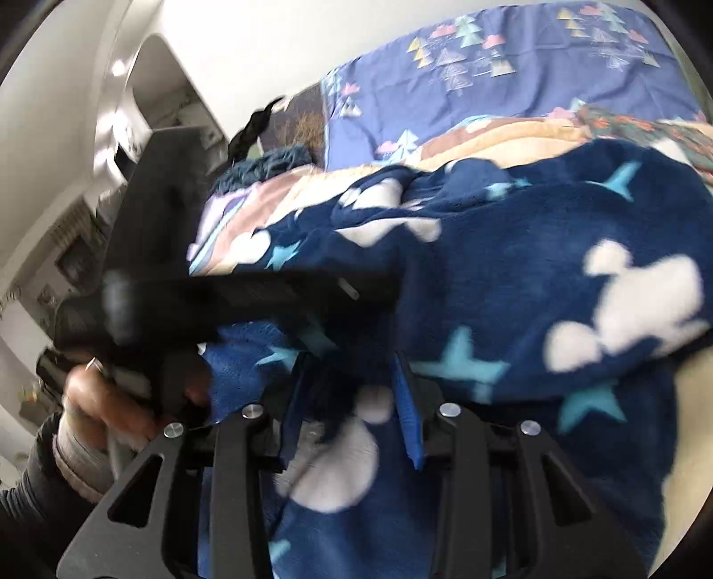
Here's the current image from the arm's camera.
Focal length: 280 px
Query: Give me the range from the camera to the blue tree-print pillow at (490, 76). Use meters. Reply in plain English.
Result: The range from the camera to the blue tree-print pillow at (490, 76) is 0.574 meters.
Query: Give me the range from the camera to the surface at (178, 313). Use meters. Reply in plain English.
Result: The range from the camera to the surface at (178, 313) is 0.079 meters.
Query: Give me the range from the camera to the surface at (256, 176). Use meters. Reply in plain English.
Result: The range from the camera to the surface at (256, 176) is 1.043 meters.
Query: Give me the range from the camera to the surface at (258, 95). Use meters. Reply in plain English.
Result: The range from the camera to the surface at (258, 95) is 1.236 meters.
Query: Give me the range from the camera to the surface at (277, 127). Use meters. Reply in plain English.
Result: The range from the camera to the surface at (277, 127) is 1.134 meters.
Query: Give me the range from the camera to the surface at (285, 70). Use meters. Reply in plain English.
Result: The range from the camera to the surface at (285, 70) is 1.041 meters.
